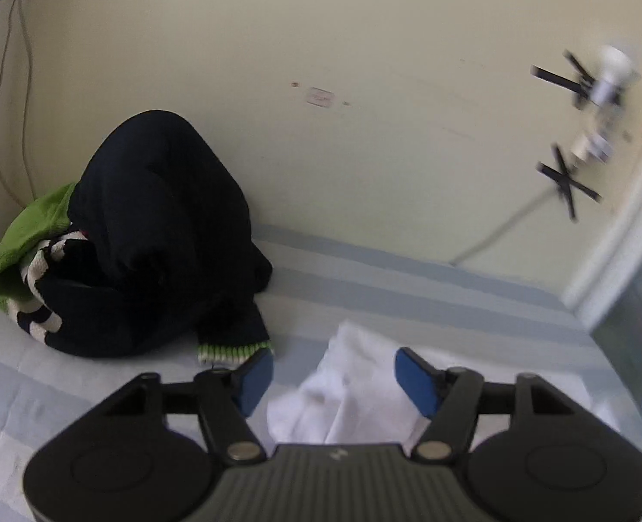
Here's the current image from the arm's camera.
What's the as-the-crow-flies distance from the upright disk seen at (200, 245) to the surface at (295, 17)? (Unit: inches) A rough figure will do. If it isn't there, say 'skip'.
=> skip
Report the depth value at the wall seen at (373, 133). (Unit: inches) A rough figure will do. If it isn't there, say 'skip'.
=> ~18 inches.
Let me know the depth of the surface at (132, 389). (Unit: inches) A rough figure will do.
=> ~3 inches.
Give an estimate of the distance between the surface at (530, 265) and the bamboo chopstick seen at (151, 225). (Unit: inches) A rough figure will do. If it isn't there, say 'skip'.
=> skip
